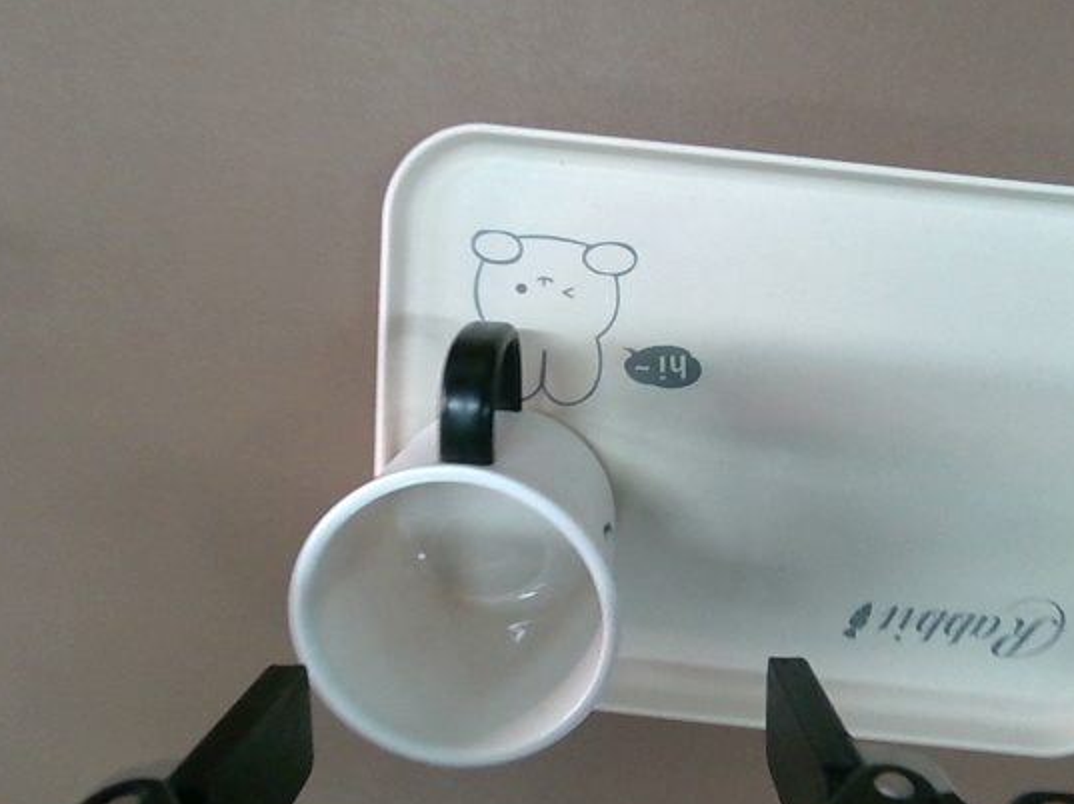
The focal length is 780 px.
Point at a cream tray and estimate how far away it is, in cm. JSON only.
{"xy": [907, 419], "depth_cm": 29.0}
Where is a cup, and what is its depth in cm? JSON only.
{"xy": [457, 641], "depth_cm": 27.9}
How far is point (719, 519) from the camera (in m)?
0.302
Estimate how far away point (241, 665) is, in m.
0.327
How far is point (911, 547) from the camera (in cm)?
30.3
